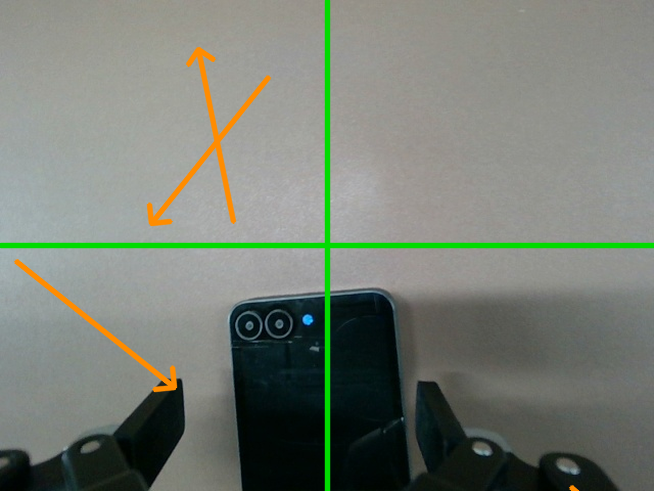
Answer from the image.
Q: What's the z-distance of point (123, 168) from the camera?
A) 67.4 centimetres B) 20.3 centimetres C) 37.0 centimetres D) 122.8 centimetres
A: B) 20.3 centimetres
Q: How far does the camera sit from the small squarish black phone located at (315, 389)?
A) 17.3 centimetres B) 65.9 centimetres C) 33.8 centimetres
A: A) 17.3 centimetres
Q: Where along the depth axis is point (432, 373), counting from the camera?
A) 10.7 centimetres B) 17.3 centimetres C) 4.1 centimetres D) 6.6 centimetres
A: B) 17.3 centimetres
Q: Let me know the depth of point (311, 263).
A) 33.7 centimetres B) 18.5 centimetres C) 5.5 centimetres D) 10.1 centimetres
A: B) 18.5 centimetres
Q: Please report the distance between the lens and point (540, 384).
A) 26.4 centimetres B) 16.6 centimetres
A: B) 16.6 centimetres
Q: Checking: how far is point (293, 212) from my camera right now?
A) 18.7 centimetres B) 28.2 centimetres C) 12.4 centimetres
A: A) 18.7 centimetres
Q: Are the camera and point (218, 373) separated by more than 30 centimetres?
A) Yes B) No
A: B) No
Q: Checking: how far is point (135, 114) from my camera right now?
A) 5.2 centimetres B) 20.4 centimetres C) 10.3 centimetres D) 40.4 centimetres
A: B) 20.4 centimetres
